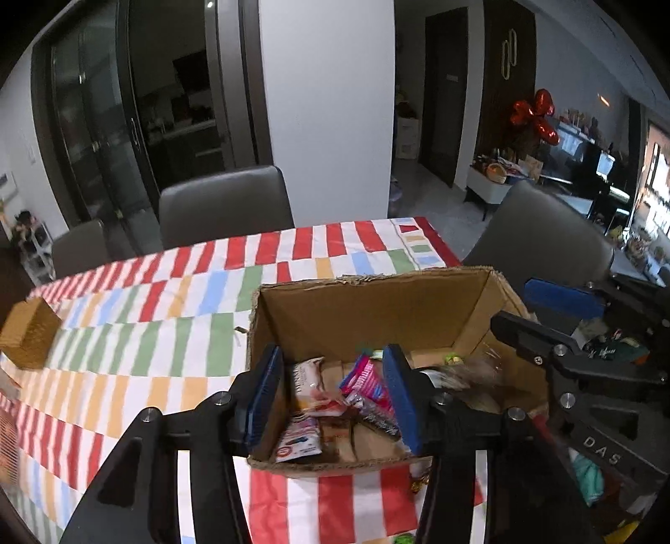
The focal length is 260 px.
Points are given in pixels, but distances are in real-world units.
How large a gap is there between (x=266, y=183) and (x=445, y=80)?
283.3 centimetres

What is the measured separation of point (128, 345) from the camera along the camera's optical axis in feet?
1.11

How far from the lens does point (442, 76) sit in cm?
199.4

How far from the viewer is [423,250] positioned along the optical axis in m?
0.49

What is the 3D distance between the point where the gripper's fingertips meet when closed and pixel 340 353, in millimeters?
169

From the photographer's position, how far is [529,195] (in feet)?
1.67

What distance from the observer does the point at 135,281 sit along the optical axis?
1.497 ft

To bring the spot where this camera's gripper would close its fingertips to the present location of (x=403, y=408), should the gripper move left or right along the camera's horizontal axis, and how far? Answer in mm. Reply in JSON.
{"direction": "right", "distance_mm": 25}

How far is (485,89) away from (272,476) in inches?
103.44

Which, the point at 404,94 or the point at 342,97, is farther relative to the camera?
the point at 404,94

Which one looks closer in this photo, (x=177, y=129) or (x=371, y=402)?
(x=371, y=402)

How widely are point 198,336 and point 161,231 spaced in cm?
42.8

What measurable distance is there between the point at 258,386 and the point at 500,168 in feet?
7.67

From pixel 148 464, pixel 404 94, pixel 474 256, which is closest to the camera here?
pixel 148 464

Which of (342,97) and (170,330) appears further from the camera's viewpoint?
(342,97)

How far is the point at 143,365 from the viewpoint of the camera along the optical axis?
1.022 ft

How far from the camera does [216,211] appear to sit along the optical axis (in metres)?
0.60

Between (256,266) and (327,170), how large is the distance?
0.92 meters

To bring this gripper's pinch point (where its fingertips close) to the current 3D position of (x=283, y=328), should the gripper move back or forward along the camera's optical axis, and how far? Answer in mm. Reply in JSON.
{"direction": "forward", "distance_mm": 119}

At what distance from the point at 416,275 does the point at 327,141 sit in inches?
43.87

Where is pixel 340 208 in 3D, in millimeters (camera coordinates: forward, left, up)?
(1377, -48, 421)

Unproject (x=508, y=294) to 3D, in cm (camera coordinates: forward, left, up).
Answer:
(20.1, -16.7, -0.9)

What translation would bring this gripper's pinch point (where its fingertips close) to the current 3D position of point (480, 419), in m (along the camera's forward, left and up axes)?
(-0.068, -0.047, -0.007)

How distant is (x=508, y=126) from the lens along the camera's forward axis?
5.343 feet

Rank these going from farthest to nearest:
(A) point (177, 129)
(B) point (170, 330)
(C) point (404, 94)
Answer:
(C) point (404, 94), (A) point (177, 129), (B) point (170, 330)

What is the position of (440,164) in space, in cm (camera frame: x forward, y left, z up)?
(262.2, -129.1, 142.8)

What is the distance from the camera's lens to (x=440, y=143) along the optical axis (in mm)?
2516
